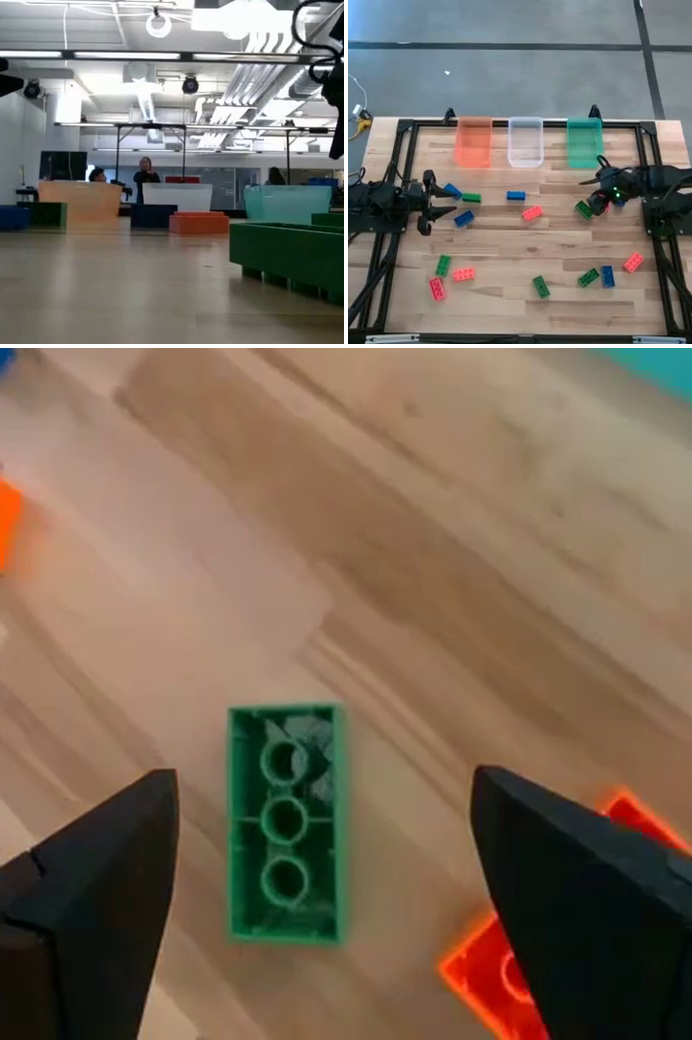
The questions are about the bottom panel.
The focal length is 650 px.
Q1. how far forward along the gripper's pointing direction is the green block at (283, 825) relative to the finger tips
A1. Looks like 2.7 inches.

